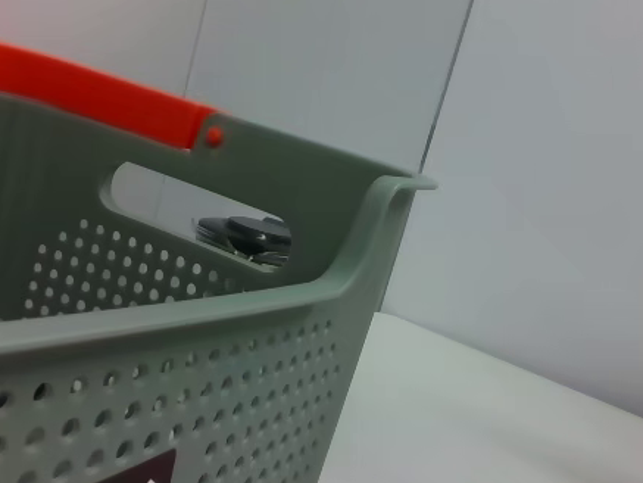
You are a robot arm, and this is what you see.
In this image, the spot at pixel (x=389, y=420) is behind the spot at pixel (x=116, y=332) by roughly 45.2 cm.
In this image, the spot at pixel (x=105, y=233) is behind the spot at pixel (x=133, y=398) by roughly 22.7 cm.
In this image, the spot at pixel (x=409, y=273) is behind the spot at pixel (x=28, y=351) by roughly 76.4 cm.
The range from the camera to the spot at pixel (x=420, y=458) is 59.0 cm.
The spot at pixel (x=133, y=398) and the spot at pixel (x=420, y=458) sit about 40.6 cm from each other.
